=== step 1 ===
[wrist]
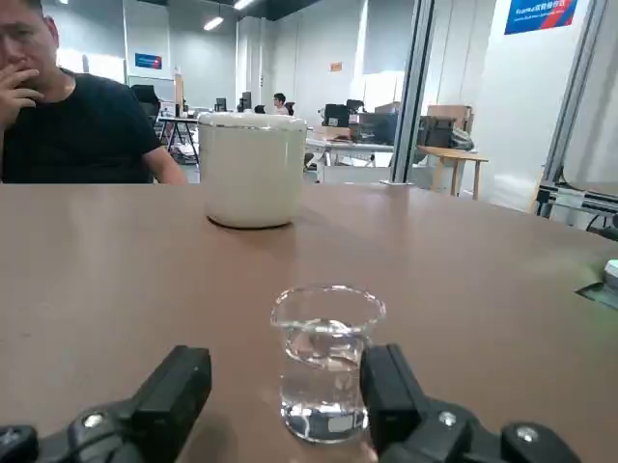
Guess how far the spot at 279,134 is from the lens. The spot at 279,134 sits about 17.4 inches away.
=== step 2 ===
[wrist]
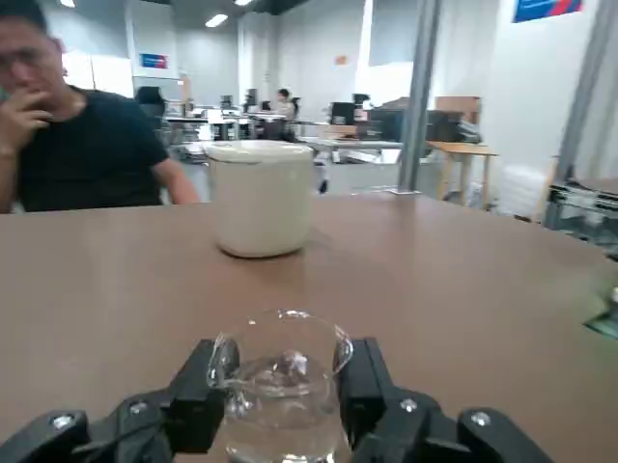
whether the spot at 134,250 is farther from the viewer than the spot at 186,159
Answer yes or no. No
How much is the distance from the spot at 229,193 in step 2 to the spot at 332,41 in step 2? 235.4 inches
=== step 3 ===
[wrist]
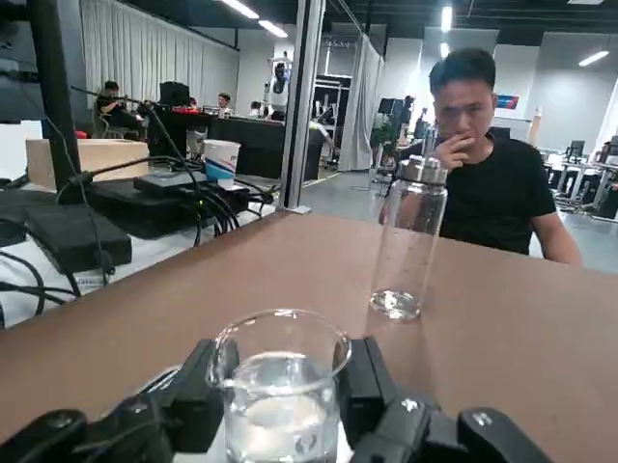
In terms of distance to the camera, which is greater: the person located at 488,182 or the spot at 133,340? The person located at 488,182 is farther.
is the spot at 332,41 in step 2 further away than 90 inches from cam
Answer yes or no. Yes
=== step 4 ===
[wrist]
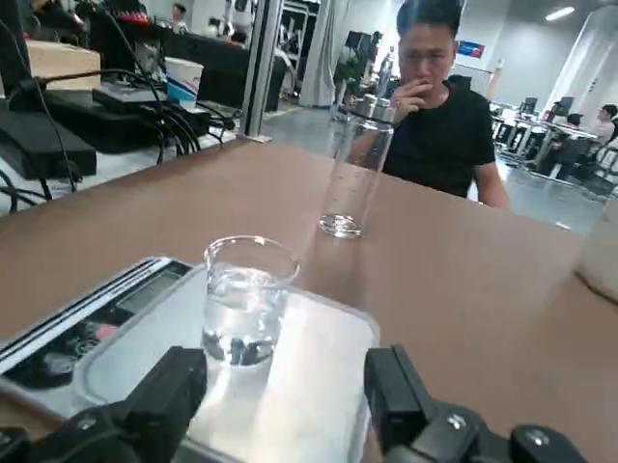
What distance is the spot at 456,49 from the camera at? It's about 43.5 inches away.
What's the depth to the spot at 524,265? Looks like 21.1 inches.
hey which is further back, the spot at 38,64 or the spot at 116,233 The spot at 38,64 is further away.
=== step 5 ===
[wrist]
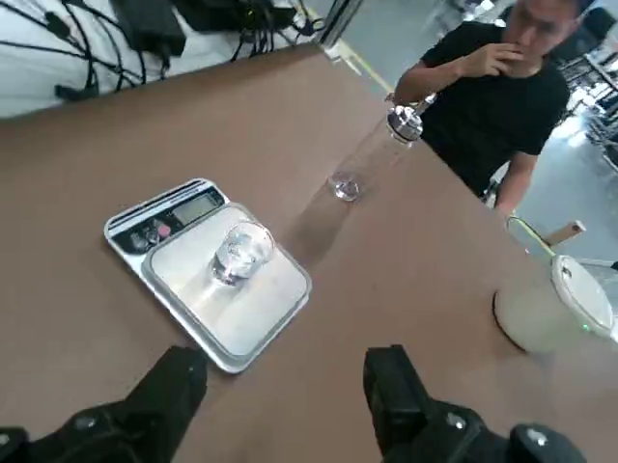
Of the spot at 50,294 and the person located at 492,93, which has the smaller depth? The spot at 50,294 is the nearer one.
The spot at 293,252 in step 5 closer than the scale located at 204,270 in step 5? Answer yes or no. No
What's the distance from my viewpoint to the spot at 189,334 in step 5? About 14.9 inches from the camera.
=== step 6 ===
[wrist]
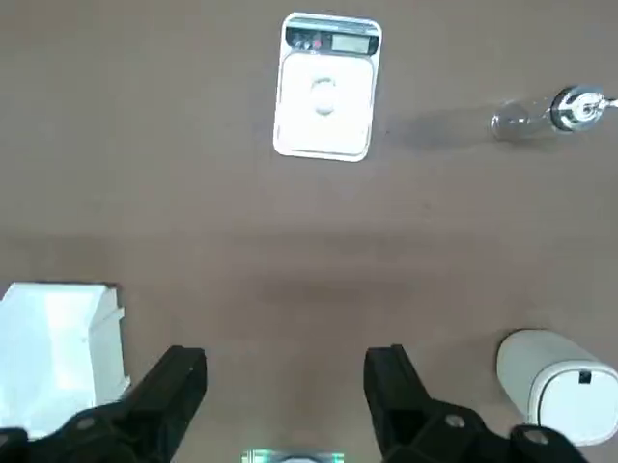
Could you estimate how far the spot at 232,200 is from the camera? 24.5 inches.
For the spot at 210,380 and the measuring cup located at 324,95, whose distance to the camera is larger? The spot at 210,380 lies farther out.
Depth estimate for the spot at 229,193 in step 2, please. Roughly 17.6 inches.
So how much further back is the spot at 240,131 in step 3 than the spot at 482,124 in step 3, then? It's 146.5 inches farther away.
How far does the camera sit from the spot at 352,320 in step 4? Around 10.8 inches.
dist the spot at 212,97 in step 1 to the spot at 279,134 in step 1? Approximately 248.1 inches.
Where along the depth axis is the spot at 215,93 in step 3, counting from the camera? Estimated at 236.9 inches.
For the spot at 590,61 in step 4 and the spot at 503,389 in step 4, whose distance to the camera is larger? That's the spot at 590,61 in step 4.
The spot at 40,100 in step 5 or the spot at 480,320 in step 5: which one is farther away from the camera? That would be the spot at 480,320 in step 5.
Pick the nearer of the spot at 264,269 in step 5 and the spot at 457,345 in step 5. the spot at 264,269 in step 5
